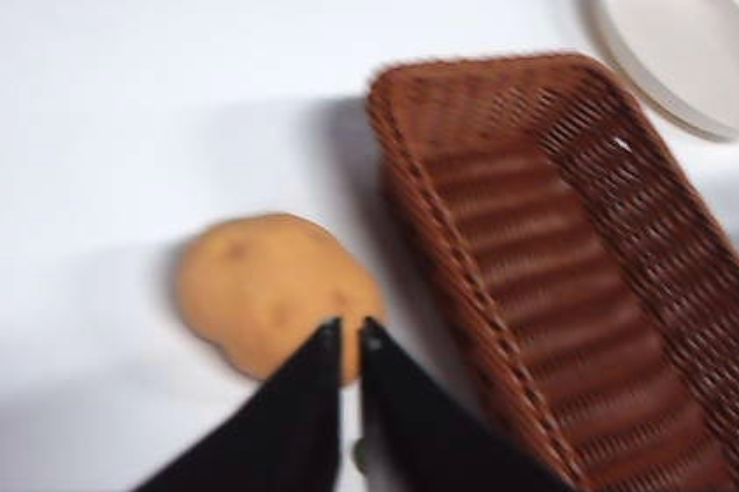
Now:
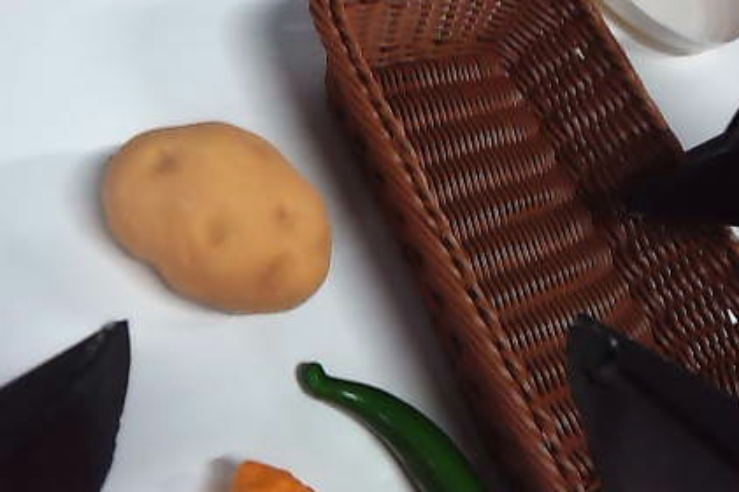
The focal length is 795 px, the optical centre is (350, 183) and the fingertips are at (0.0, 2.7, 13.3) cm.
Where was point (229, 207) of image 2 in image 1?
[291, 291]
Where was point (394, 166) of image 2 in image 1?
[443, 251]
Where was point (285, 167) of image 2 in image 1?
[341, 253]
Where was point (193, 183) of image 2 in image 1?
[259, 269]
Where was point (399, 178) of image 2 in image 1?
[448, 263]
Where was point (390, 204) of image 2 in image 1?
[440, 288]
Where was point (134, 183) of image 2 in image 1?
[205, 270]
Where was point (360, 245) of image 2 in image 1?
[412, 327]
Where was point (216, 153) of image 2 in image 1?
[280, 241]
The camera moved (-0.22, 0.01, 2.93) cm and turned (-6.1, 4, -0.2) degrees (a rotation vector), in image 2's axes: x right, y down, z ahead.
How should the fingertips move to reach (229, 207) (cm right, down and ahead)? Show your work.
Match in image 1: (291, 291)
Lens distortion: small
With the camera's turn undone = (291, 291) rotated by (6.1, -4, 0.2) degrees = (235, 206)
Shift in x = 235 − 229 = 6 px, too small to triangulate
Estimated depth ≈ 29.4 cm
Right of the camera = (x − centre x) × depth / focal length = (229 − 350) × 29.4 / 795 = -4.5 cm
Down from the camera = (y − centre y) × depth / focal length = (207 − 183) × 29.4 / 795 = 0.9 cm
From the fingertips = (right, down, depth) − fingertips = (-4.5, 0.9, 29.4) − (0.0, 2.7, 13.3) = (-4.5, -1.8, 16.1) cm
Would the fingertips close on that exact spot? no
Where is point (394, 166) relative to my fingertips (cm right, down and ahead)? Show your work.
Match in image 1: (443, 251)
Lens distortion: small
With the camera's turn undone = (443, 251) rotated by (6.1, -4, 0.2) degrees = (387, 166)
Shift in x = 387 − 394 = -7 px, too small to triangulate
Estimated depth ≈ 32.8 cm
Right of the camera = (x − centre x) × depth / focal length = (394 − 350) × 32.8 / 795 = 1.8 cm
Down from the camera = (y − centre y) × depth / focal length = (166 − 183) × 32.8 / 795 = -0.7 cm
From the fingertips = (right, down, depth) − fingertips = (1.8, -0.7, 32.8) − (0.0, 2.7, 13.3) = (1.8, -3.4, 19.5) cm
Would the fingertips close on that exact spot? no
